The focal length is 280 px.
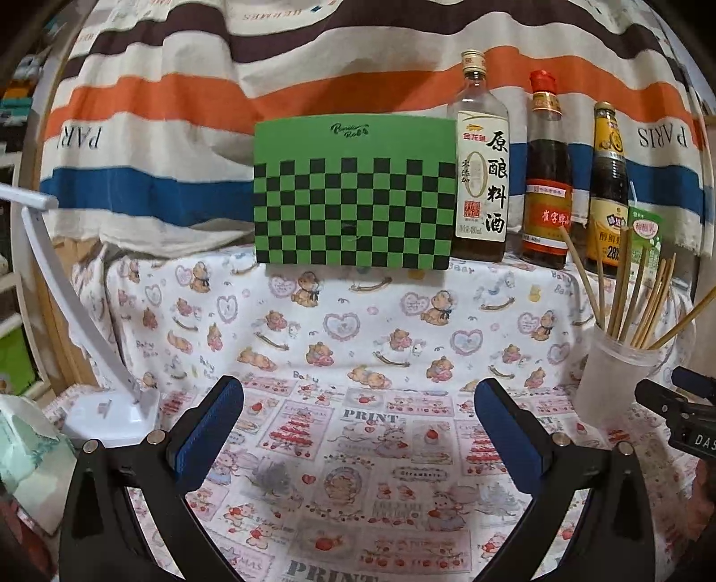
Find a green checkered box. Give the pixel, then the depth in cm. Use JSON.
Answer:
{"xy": [354, 190], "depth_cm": 21.3}

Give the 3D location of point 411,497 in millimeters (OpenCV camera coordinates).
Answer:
(41, 147, 162)

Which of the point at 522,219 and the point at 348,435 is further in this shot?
the point at 522,219

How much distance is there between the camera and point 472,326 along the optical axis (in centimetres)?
26.7

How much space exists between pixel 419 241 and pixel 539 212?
170 mm

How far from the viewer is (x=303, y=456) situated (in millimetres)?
200

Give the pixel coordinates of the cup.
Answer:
[615, 381]

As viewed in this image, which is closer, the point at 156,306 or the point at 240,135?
the point at 240,135

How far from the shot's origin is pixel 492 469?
17.8cm

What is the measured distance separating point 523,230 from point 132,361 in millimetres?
564

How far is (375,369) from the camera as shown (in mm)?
293

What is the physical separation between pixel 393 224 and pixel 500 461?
8.94 inches

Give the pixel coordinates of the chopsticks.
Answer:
(620, 291)

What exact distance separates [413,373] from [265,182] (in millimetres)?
245

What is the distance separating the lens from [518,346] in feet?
0.88

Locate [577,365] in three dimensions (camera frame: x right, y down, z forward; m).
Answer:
(0.290, 0.087, 0.268)

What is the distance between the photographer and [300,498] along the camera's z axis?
159 millimetres

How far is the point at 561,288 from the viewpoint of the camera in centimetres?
24.1

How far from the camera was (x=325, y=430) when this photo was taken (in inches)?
9.22

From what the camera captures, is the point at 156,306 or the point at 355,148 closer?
the point at 355,148
